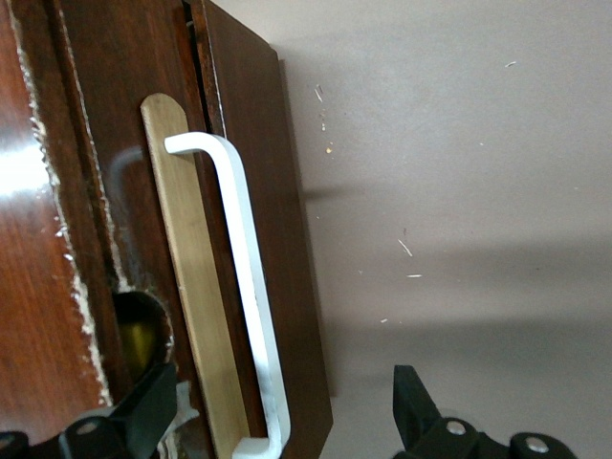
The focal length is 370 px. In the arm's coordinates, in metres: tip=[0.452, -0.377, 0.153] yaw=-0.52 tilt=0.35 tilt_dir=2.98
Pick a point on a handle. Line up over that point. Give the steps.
Handle: pixel (226, 158)
Where the gripper would land: (357, 269)
Offset right in the image ≈ -0.031 m
Offset up in the image ≈ 0.094 m
Image right, in the arm's axes = (cos(yaw), sin(yaw)) = (cos(-0.52), sin(-0.52)) = (0.868, -0.497)
Image up, in the arm's axes = (-sin(yaw), cos(yaw)) = (0.497, 0.868)
Move = offset right * image right + offset up * image up = -0.031 * (0.868, -0.497) + 0.094 * (0.497, 0.868) = (0.020, 0.097) m
Goal = tip + move = (0.452, -0.377) + (0.020, 0.097) = (0.472, -0.280) m
Distance to move = sqrt(0.020^2 + 0.097^2) = 0.099 m
Already lined up (within 0.02 m)? 0.099 >= 0.02, so no
